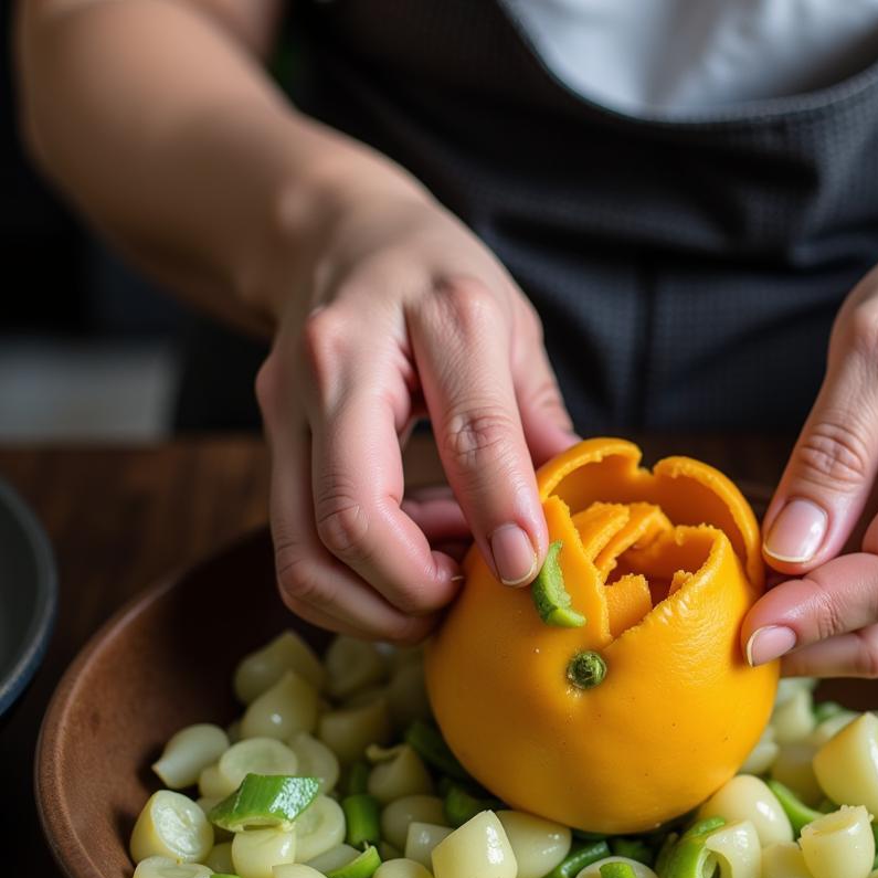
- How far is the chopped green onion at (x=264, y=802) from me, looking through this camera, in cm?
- roughly 53.5 cm
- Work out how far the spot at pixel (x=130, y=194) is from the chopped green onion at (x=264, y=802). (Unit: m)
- roughly 0.293 m
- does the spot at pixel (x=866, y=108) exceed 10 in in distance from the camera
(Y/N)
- Y
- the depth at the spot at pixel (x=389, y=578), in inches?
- roughly 21.1 in
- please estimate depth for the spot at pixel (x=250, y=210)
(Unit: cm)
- roughly 67.3 cm
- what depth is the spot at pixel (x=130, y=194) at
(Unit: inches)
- roughly 28.9 in
